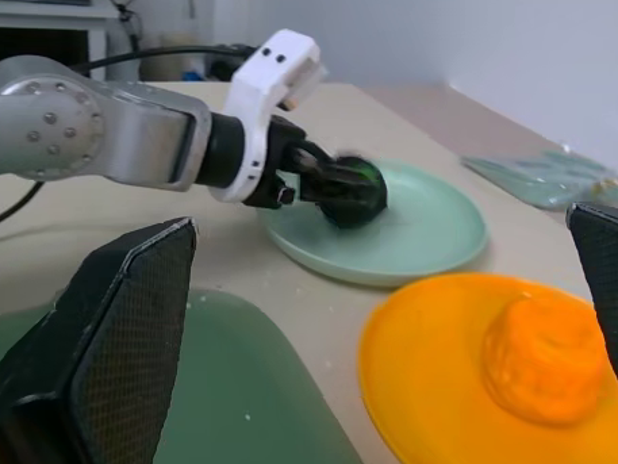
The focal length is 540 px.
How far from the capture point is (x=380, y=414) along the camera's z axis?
279 mm

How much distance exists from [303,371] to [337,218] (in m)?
0.15

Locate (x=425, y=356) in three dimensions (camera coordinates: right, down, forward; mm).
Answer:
(71, 75, 326)

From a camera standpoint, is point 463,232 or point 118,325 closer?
point 118,325

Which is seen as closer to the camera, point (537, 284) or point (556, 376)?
point (556, 376)

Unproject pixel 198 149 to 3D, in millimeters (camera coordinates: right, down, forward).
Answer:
(-66, -50, 321)

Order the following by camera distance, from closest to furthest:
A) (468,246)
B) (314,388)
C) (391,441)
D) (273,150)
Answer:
1. (391,441)
2. (314,388)
3. (273,150)
4. (468,246)

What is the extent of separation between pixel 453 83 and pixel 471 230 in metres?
0.47

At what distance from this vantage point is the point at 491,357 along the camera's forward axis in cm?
29.4

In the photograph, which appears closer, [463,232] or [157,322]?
[157,322]

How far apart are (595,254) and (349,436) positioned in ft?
0.70

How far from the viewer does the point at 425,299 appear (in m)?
0.36

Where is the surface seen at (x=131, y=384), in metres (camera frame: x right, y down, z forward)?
(-0.023, 0.020, 0.072)

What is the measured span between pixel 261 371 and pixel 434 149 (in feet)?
1.38

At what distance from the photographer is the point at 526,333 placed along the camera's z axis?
0.28 meters

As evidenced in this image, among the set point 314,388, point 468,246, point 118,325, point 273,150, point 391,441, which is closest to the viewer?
point 118,325

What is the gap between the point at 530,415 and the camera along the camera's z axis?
287 millimetres

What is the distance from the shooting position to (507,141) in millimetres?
691

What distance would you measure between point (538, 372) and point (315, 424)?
4.64 inches

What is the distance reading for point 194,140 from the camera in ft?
1.04

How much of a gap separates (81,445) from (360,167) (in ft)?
1.25

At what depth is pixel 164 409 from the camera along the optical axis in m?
0.08

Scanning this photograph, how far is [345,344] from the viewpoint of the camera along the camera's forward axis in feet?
1.09
